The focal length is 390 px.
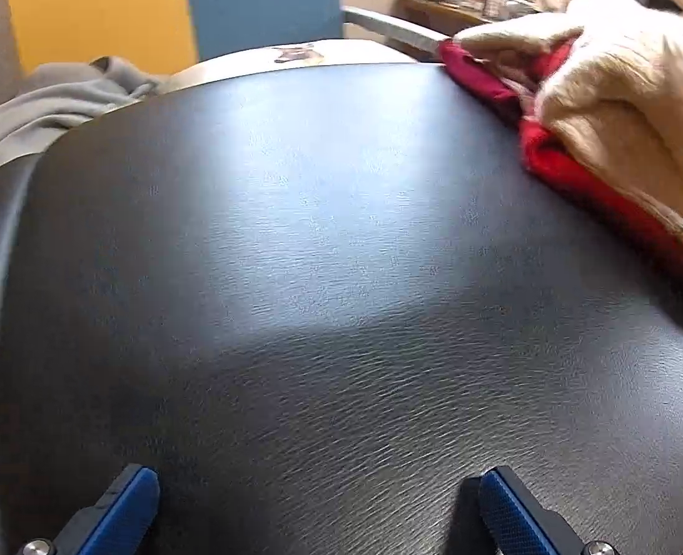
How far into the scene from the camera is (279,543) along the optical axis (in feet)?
0.324

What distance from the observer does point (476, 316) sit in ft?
0.545

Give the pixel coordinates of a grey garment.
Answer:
(7, 129)

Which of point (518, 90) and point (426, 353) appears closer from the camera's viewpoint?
point (426, 353)

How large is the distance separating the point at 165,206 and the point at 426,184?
159 millimetres

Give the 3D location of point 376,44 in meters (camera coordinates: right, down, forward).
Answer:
(0.086, -0.538, 0.762)

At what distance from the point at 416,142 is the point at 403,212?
94 millimetres

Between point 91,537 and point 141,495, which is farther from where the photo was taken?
point 141,495

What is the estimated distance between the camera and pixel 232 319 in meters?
0.158

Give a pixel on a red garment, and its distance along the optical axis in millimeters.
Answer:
[588, 179], 241 millimeters

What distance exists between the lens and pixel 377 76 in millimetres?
394

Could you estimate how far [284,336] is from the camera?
153 mm

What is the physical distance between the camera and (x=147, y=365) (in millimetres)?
140

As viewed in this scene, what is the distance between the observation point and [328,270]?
0.179 m

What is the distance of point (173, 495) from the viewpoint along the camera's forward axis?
0.348 ft

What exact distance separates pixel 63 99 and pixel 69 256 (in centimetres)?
55.8

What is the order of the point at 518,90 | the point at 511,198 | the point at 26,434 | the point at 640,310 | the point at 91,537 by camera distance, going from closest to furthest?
the point at 91,537 → the point at 26,434 → the point at 640,310 → the point at 511,198 → the point at 518,90

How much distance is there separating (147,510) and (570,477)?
0.153m

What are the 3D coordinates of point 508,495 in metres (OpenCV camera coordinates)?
(0.048, 0.058, 0.088)

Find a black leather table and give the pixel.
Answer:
(319, 304)
